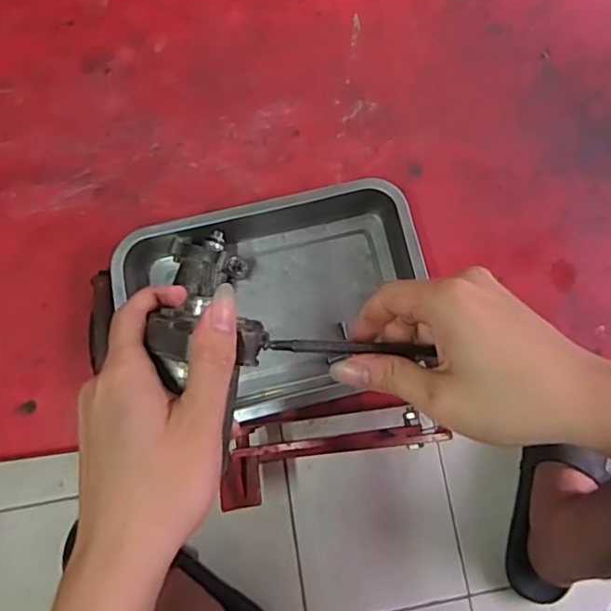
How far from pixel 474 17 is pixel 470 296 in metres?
0.542

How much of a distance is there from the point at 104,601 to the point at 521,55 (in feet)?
2.271

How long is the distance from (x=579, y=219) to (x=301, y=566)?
0.544m

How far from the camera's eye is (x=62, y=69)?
699 millimetres

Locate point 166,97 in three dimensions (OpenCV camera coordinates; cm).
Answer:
(-16.3, -24.7, 68.6)

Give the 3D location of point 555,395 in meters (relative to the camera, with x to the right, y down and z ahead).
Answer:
(0.122, 0.043, 0.287)

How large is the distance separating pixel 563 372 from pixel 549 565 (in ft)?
1.702

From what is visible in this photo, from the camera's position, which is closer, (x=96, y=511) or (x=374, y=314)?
(x=96, y=511)

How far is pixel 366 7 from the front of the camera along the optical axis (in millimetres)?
695

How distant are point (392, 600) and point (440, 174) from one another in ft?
1.743

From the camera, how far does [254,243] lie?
2.150 feet

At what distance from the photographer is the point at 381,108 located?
679mm

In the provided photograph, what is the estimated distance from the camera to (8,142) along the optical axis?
0.686 m

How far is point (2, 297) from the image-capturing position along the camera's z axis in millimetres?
661

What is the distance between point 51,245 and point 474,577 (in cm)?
64.1

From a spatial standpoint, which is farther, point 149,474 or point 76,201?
point 76,201

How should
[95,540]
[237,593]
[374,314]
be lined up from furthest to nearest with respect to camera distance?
[237,593] → [374,314] → [95,540]

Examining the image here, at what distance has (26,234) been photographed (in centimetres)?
66.9

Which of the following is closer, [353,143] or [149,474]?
[149,474]

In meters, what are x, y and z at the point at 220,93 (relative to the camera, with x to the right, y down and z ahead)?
(-0.100, -0.253, 0.683)

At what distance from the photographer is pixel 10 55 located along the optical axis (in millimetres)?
701

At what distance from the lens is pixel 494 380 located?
29.4cm

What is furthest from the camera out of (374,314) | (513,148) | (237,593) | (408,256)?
(237,593)
